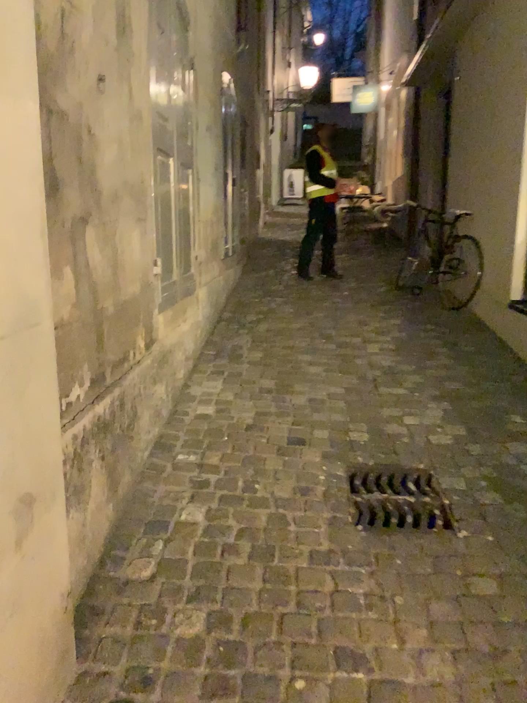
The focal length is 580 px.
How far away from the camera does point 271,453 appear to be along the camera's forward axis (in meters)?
2.69

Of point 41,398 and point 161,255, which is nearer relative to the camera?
point 41,398

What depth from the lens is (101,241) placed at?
6.64 feet

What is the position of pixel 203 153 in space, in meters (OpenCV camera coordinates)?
(-0.44, -1.42, 4.36)

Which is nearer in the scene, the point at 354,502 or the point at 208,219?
the point at 354,502

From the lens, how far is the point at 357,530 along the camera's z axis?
2.14m

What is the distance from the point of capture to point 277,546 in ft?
6.64

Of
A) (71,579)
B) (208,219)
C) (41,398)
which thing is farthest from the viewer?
(208,219)

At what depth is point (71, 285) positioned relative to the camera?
1.75 metres

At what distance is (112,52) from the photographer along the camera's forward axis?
2.09m

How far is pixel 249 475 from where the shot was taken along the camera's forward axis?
2.49 metres

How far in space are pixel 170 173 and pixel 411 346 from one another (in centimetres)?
221

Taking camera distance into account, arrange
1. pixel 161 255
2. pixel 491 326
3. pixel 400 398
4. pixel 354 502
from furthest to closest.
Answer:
pixel 491 326, pixel 400 398, pixel 161 255, pixel 354 502

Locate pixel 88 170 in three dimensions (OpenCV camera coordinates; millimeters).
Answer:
(-559, -556, 1868)

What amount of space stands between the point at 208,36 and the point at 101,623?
4.24m

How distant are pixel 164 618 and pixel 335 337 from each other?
3032 mm

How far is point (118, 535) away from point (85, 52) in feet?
5.23

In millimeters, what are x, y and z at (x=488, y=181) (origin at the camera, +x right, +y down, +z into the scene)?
(1743, -1252, 4492)

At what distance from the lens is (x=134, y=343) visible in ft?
8.07

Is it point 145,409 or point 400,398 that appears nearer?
point 145,409

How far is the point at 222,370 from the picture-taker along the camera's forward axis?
12.1ft

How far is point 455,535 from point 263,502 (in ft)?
2.36

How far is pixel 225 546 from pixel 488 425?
161cm
